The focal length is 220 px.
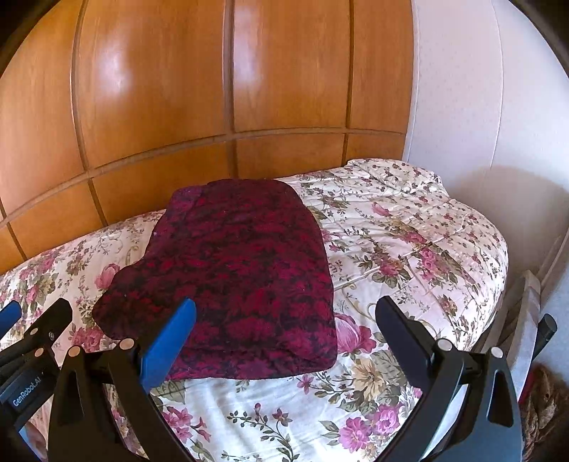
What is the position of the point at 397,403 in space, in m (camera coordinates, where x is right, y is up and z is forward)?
(0.117, -0.175, 0.158)

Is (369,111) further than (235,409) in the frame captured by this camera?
Yes

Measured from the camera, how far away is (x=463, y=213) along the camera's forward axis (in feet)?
1.57

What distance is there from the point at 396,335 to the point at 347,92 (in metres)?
0.72

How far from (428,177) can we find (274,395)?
2.295 ft

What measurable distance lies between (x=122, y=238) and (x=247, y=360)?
381 mm

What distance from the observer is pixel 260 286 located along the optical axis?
0.15 m

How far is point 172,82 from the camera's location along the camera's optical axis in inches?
13.92

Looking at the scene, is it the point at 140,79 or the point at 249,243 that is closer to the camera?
the point at 249,243

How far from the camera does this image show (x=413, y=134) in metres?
0.76

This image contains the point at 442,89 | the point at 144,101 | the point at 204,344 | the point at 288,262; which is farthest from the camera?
the point at 442,89

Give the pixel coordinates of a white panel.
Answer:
[526,313]

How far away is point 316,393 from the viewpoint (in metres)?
0.18

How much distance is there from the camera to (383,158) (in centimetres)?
79.2

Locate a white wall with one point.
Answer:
(480, 107)

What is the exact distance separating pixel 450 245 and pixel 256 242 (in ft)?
1.35

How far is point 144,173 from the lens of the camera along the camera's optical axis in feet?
1.48

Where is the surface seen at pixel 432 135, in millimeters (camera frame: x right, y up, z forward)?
(600, 414, 673)

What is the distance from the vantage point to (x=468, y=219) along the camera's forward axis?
451 mm
